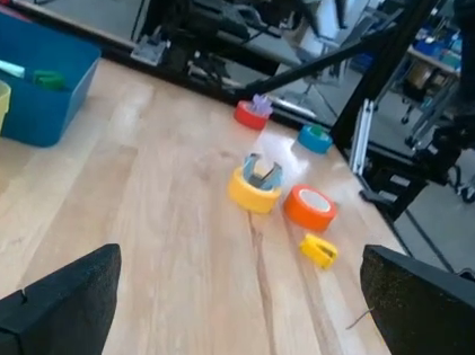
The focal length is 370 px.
What's the fingertip-to-target distance if the target is the yellow tape located at (257,200)? Answer in cm. No need to be exact. 31 centimeters
If I wanted my jaws lined up with the orange roll located at (309,209), how far would I slide sideways? Answer in cm. No need to be exact. 11 centimeters right
Along the direction of approach, how far does the orange roll located at (309,209) lie ahead of the tips? Answer in cm. No need to be exact. 30 centimeters
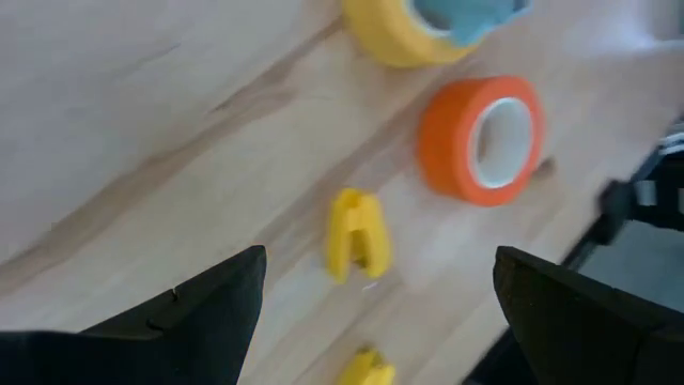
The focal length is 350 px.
What's the fingertip-to-target distance if the target is the orange tape? Answer in cm. No need to be exact. 7 centimeters
Along the direction of approach, how far does the yellow roll lie ahead of the tips? Answer in cm. No need to be exact. 4 centimeters
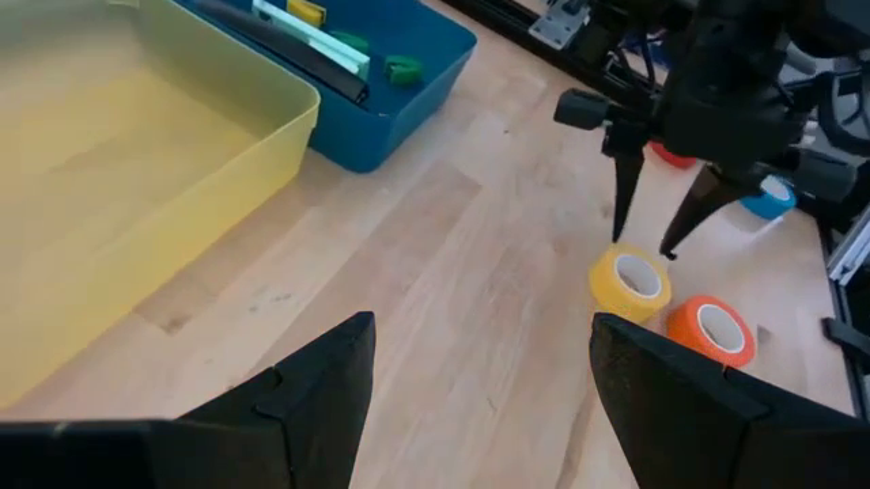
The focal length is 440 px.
What's the fingertip-to-target distance if the target is the blue plastic bin located at (360,131)? Answer in cm. No need to be exact. 25 centimeters
Along the direction of approach, how far does the yellow plastic bin located at (158,121) lie ahead of the tips? Answer in cm. No need to be exact. 24 centimeters
